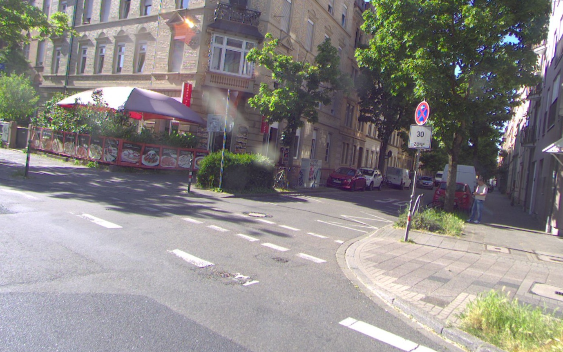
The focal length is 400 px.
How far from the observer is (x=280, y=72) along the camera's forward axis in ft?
61.8

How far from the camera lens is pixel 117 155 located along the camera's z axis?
53.2 feet

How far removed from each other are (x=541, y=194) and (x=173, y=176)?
1667 cm

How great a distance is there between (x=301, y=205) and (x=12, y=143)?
17121 millimetres

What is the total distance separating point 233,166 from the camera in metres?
14.4

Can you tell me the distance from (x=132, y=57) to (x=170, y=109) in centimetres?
844

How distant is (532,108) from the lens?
28.8m

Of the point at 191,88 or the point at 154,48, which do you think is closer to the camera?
the point at 191,88

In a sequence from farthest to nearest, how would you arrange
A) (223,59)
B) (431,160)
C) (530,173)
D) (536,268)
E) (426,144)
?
1. (431,160)
2. (530,173)
3. (223,59)
4. (426,144)
5. (536,268)

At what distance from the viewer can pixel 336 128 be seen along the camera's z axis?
34311mm

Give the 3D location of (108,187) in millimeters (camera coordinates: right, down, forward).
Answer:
(-5064, 310, 12304)

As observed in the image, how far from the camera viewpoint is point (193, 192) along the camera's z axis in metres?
13.3

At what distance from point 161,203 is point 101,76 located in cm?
2164

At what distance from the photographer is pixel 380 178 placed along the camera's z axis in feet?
100

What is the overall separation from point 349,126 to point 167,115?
21.9 meters

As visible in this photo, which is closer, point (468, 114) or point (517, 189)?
point (468, 114)

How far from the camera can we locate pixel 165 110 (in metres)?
19.8

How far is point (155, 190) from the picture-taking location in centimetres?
1294

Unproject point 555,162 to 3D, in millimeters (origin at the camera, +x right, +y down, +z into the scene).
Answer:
(11169, -534, 15582)

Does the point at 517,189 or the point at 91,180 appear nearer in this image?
the point at 91,180

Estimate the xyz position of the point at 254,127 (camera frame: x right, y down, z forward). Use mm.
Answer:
(-1524, -2681, 23223)

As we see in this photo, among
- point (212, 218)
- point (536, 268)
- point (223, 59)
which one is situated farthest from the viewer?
point (223, 59)

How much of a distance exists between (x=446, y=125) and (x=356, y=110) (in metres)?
25.1
